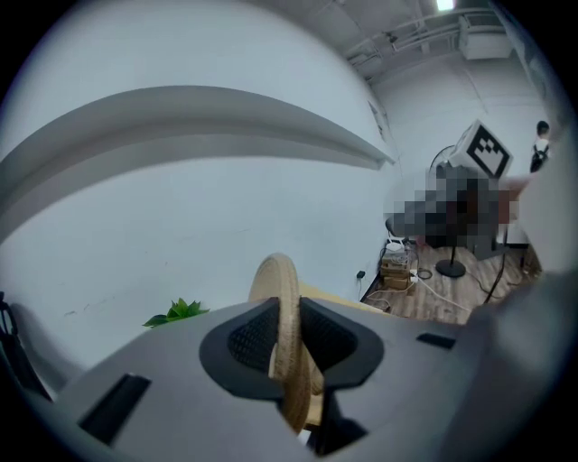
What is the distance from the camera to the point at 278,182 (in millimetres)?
585

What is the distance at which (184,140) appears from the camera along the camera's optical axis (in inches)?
13.37

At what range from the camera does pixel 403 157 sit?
1.75 m

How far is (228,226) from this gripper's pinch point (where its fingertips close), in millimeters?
416

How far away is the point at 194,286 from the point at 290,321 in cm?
43.6

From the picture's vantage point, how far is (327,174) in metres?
0.81

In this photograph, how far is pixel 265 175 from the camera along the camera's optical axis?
54.3cm

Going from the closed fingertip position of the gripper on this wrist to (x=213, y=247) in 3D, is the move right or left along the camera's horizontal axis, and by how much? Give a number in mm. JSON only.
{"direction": "left", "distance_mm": 264}

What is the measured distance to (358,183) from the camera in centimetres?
110.1

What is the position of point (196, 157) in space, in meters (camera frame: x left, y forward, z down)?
(0.313, 0.373, -0.247)

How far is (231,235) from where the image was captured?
463mm

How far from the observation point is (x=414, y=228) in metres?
0.13

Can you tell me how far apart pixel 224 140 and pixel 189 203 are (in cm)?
26.8

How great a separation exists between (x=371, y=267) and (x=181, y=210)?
165.0cm

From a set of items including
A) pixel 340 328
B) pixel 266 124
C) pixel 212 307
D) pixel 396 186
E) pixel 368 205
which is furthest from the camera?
pixel 396 186

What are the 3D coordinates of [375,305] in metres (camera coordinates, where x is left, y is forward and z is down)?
(-0.865, 1.147, 0.758)

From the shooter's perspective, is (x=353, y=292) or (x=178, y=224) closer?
(x=178, y=224)

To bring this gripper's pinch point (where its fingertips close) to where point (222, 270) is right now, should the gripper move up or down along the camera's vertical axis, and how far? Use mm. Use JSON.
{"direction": "down", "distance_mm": 85}

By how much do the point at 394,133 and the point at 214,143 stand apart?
9.304 feet

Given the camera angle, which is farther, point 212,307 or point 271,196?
point 271,196

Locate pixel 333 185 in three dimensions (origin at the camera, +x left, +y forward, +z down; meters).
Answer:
(-0.291, 0.855, -0.302)

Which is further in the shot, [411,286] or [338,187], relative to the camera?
[411,286]

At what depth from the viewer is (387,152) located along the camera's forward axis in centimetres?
141.1

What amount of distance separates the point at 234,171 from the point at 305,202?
37.5 cm

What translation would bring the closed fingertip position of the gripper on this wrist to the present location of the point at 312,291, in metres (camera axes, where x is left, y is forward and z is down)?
(-0.086, 0.430, 0.204)

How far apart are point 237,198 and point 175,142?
295mm

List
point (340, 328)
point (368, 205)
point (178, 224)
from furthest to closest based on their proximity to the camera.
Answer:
point (368, 205) > point (178, 224) > point (340, 328)
